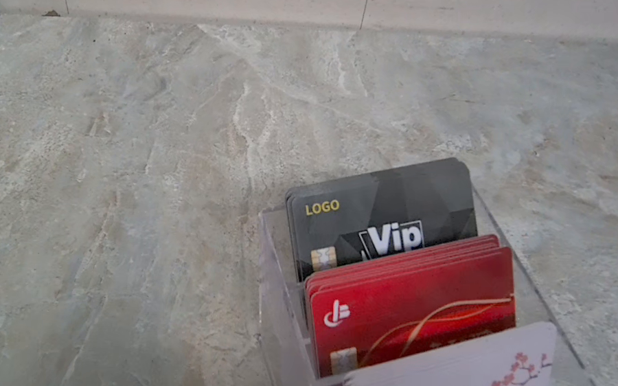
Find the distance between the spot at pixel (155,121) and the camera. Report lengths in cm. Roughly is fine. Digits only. 32
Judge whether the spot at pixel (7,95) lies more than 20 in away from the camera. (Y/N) N
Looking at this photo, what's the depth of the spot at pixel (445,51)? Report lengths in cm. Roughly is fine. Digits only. 44
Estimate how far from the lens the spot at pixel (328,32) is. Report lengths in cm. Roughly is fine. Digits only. 44
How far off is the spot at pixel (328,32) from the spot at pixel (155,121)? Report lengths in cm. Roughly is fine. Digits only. 20
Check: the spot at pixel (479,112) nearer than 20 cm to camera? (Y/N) N
